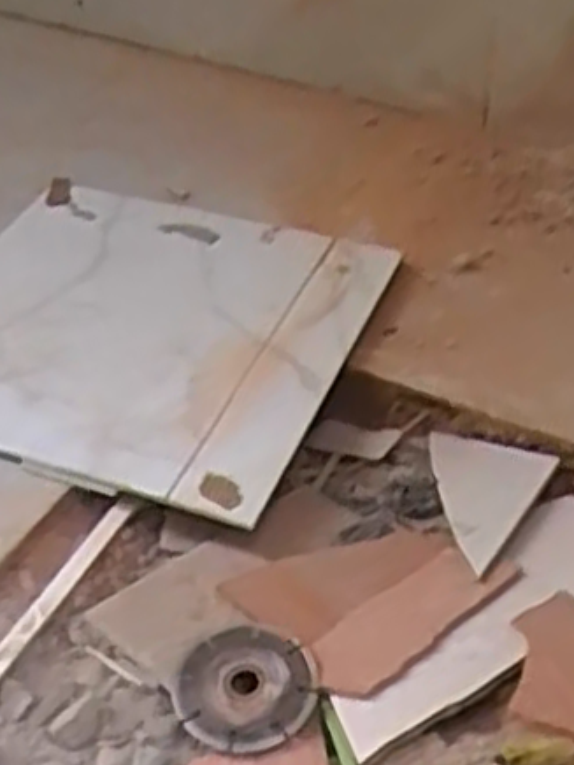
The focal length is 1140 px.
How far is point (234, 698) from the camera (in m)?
0.77
